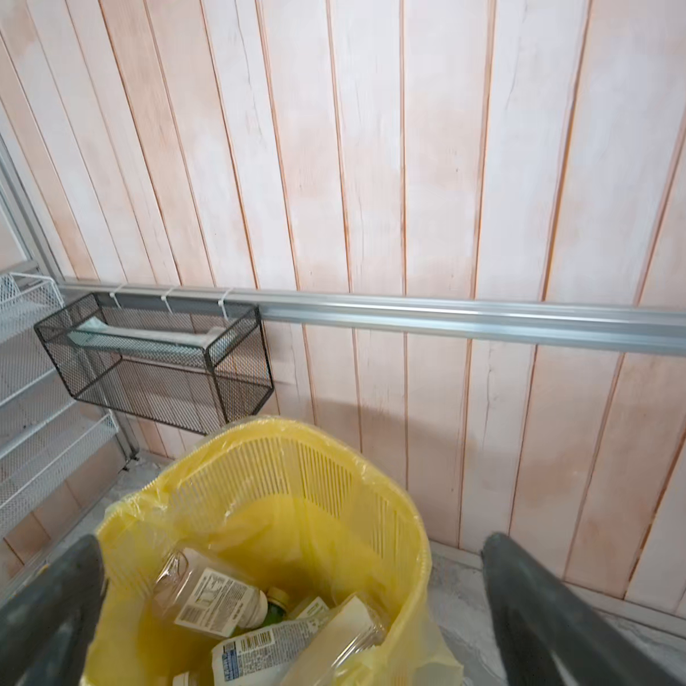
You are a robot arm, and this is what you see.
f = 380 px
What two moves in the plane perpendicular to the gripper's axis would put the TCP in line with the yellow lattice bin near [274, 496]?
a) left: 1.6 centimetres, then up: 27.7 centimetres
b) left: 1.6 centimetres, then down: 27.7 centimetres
b)
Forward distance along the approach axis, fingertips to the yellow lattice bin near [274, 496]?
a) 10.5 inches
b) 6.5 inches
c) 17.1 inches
a)
